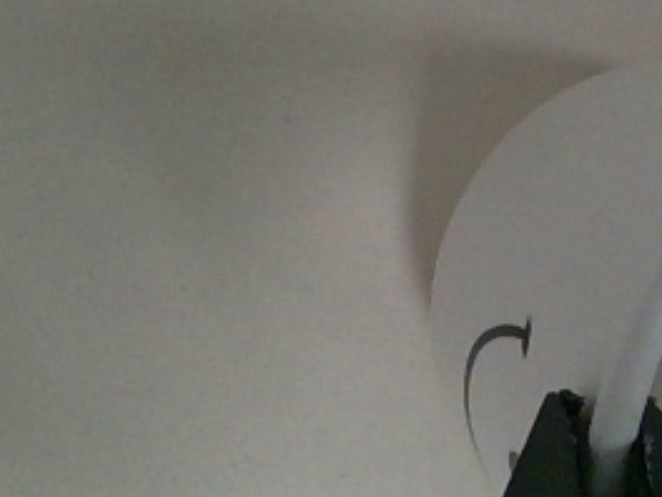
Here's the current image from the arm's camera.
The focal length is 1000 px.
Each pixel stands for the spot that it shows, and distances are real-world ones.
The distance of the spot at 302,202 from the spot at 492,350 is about 0.06 m.
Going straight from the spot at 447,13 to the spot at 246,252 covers 0.06 m.
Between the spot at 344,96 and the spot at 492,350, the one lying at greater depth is the spot at 344,96.
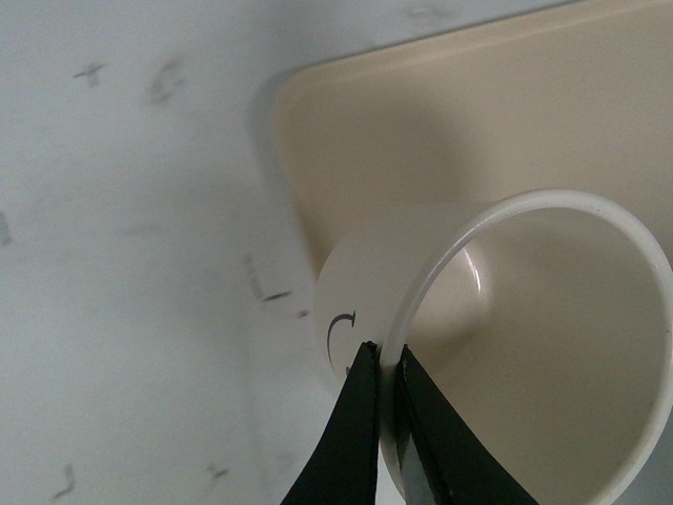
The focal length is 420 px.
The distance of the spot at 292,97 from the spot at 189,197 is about 0.09 m.
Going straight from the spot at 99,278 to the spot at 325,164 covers 0.15 m.
